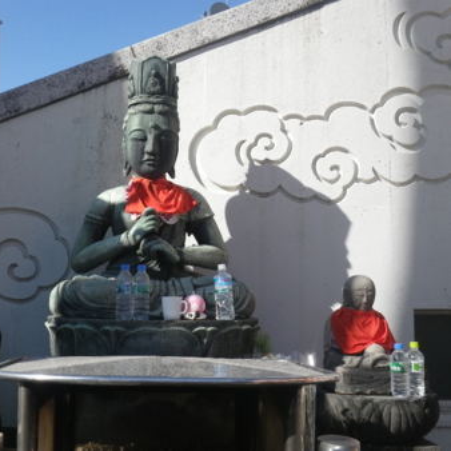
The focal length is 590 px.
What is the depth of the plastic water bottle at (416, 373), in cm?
223.2
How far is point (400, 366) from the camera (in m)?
2.190
